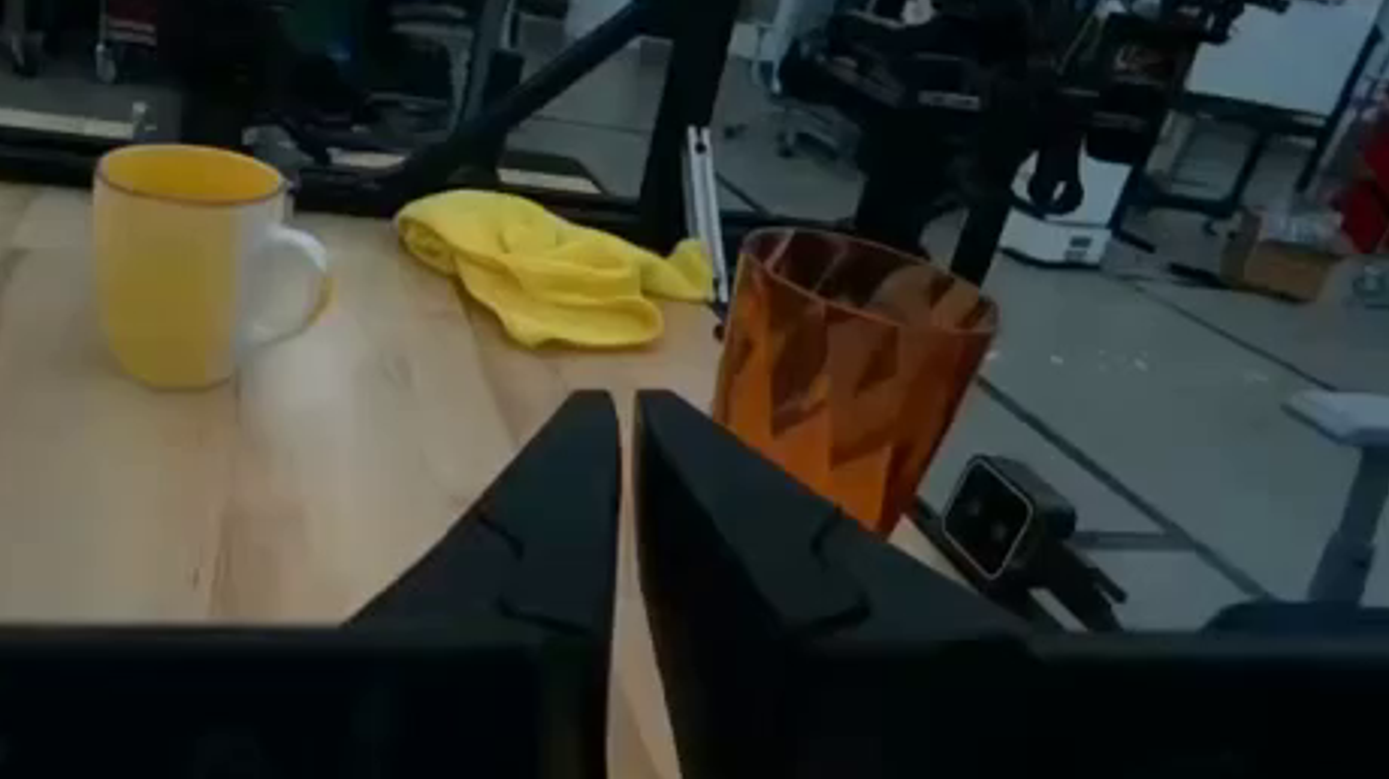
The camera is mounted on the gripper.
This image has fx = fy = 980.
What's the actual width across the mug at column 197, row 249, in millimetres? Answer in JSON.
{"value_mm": 107}

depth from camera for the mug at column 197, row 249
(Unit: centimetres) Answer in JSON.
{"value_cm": 44.1}

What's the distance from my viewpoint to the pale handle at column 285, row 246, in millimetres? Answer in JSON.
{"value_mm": 469}

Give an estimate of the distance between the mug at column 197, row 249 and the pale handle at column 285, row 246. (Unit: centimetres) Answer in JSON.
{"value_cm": 4.3}

